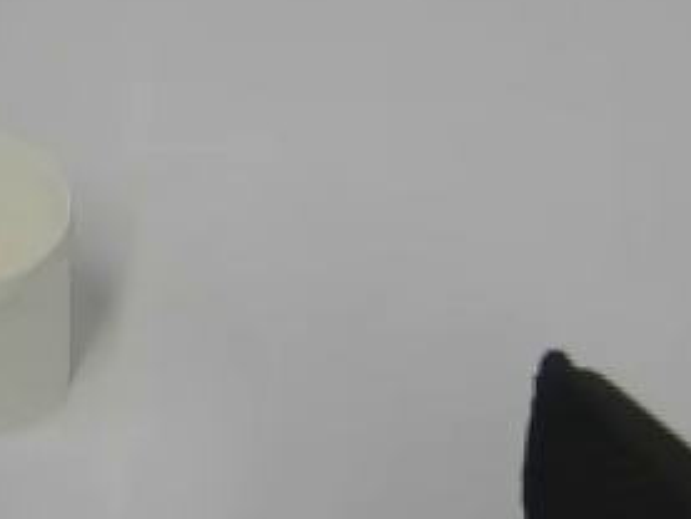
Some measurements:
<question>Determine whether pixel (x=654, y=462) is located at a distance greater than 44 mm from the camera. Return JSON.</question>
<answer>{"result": true}</answer>
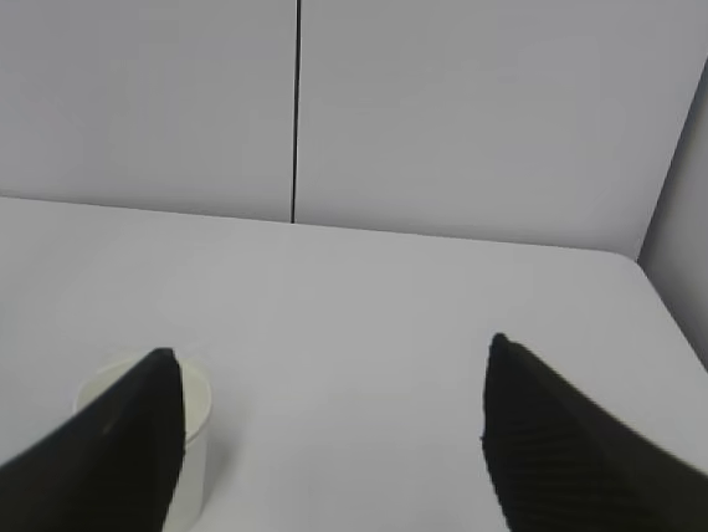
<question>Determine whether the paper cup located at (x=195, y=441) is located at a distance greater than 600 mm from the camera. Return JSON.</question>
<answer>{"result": false}</answer>
